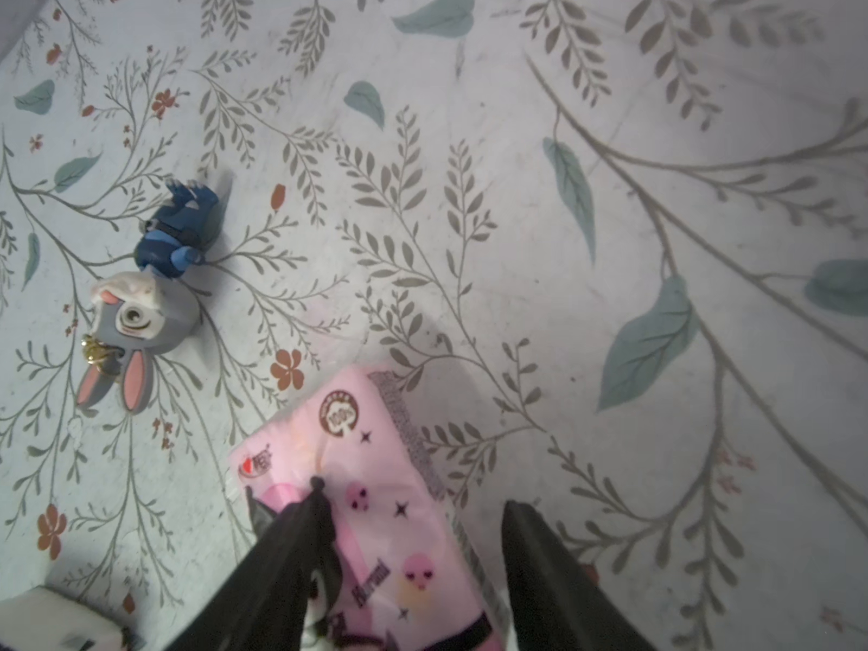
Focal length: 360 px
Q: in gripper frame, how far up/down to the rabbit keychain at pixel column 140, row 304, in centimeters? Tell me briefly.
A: Shift 3.7 cm up.
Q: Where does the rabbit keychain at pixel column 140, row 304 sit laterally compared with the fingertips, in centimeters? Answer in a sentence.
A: The horizontal offset in the image from the tool tip to the rabbit keychain at pixel column 140, row 304 is 9.1 cm to the left.
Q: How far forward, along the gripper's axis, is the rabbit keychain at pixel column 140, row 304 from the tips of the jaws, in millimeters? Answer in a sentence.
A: The approach depth from the fingertips to the rabbit keychain at pixel column 140, row 304 is about 48 mm.
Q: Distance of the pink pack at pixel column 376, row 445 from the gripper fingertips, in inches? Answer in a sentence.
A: Measured at the fingertips, my distance to the pink pack at pixel column 376, row 445 is 1.0 in.
